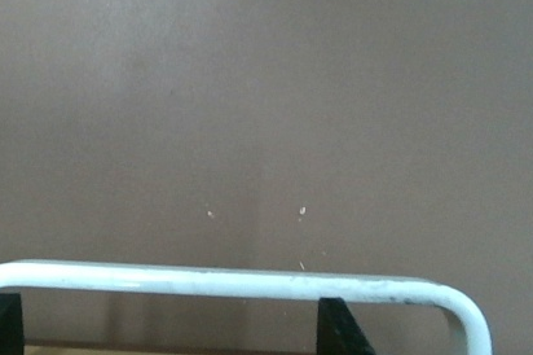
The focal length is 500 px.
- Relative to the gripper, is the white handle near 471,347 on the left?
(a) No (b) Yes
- a
